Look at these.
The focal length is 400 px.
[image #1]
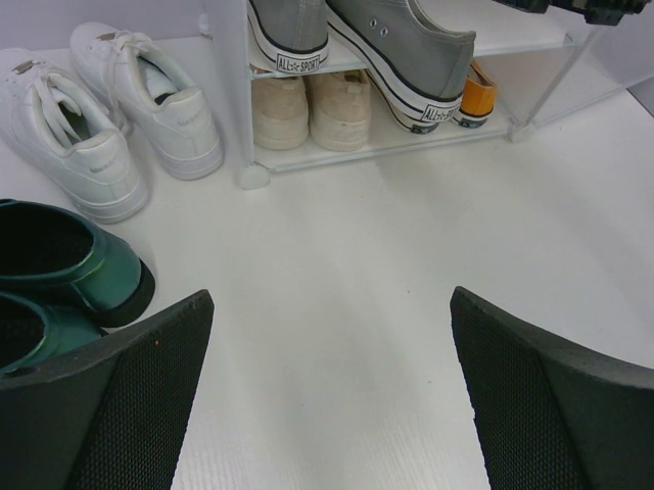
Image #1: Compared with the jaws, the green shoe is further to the left in the image.
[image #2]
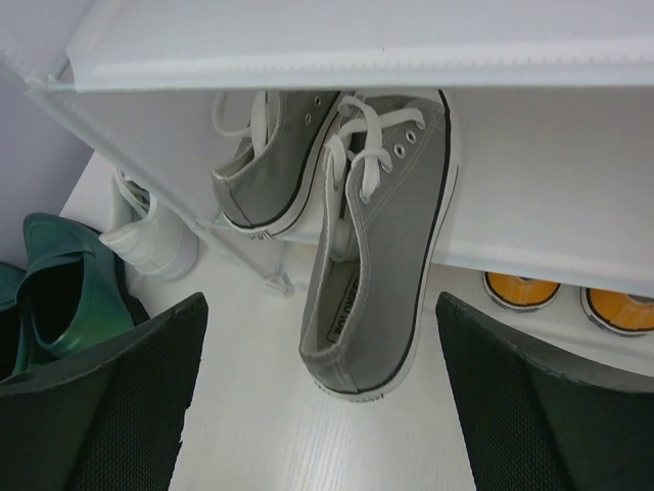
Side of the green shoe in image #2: left.
